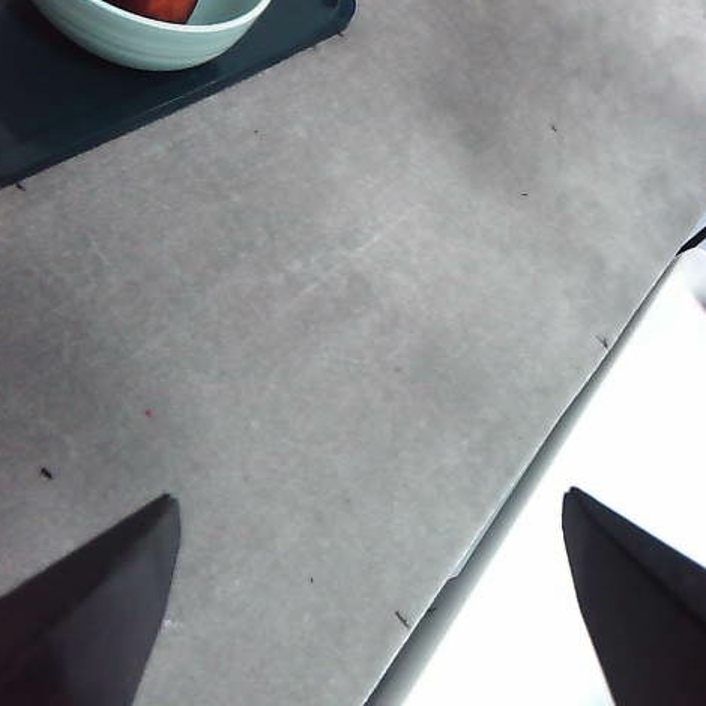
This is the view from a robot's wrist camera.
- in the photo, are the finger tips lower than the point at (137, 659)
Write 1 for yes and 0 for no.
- 0.
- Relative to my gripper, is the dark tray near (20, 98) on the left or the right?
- In this image, the dark tray near (20, 98) sits on the gripper's left.
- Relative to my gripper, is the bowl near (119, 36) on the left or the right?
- In this image, the bowl near (119, 36) sits on the gripper's left.
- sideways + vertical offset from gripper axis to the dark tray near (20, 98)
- To line the gripper up with the dark tray near (20, 98) in its own frame, it should move 155 millimeters to the left and 68 millimeters up.
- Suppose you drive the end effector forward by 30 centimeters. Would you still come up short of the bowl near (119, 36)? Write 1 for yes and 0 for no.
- 0
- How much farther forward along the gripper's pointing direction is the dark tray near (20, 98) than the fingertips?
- For the fingertips to be even with the dark tray near (20, 98), the arm must advance 213 millimeters.
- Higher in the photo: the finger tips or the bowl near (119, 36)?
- In the photo, the bowl near (119, 36) appears higher than the finger tips.
